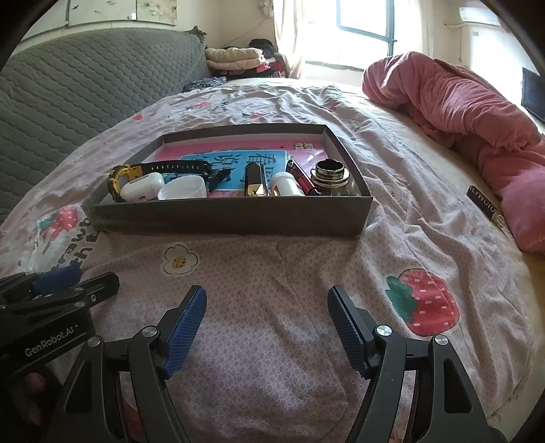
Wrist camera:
Depth comparison of the gold-rimmed jar seen at [332, 177] and the white earbud case seen at [141, 189]: the farther is the white earbud case.
Seen from the camera, of the white round lid seen at [184, 189] and the shallow grey cardboard box seen at [225, 216] the further one is the white round lid.
The distance separating the white earbud case seen at [141, 189] and the shallow grey cardboard box seen at [225, 216] is roughly 12cm.
Comparing point [135, 345] with point [222, 147], the nearer to the camera is point [135, 345].
In this photo, of the strawberry-print bedsheet seen at [422, 300] and the small white tube seen at [288, 186], the one closer to the camera is the strawberry-print bedsheet.
Point [247, 178] is farther from the camera than point [118, 301] by 7cm.
Point [125, 172] has a depth from the camera of 22cm.
